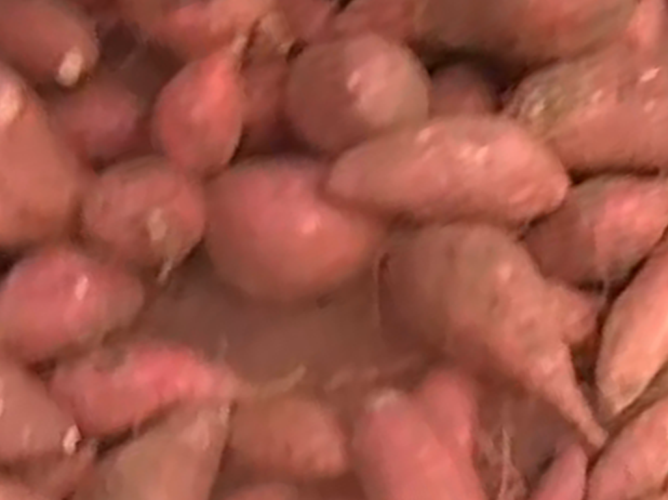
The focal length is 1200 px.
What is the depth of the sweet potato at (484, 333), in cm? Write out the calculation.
Opposite edges: (383, 287), (592, 409)
Real size ≈ 14.0 cm
Apparent size = √((592 - 383)² + (409 - 287)²) = 242 px
Distance = focal length · real size / apparent size = 1200 · 14.0 / 242 = 69.4 cm
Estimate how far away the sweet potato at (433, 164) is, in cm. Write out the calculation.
Opposite edges: (329, 169), (569, 184)
Real size ≈ 13.9 cm
Apparent size = √((569 - 329)² + (184 - 169)²) = 240 px
Distance = focal length · real size / apparent size = 1200 · 13.9 / 240 = 69.5 cm
